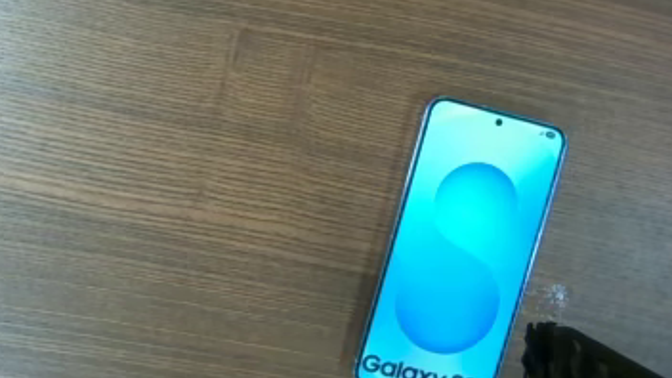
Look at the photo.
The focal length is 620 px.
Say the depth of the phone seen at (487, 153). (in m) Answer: Somewhere near 0.296 metres.
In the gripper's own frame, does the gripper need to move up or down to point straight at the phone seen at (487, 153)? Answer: Go down.
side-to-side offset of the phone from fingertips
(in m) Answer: For the phone: 0.115 metres right.
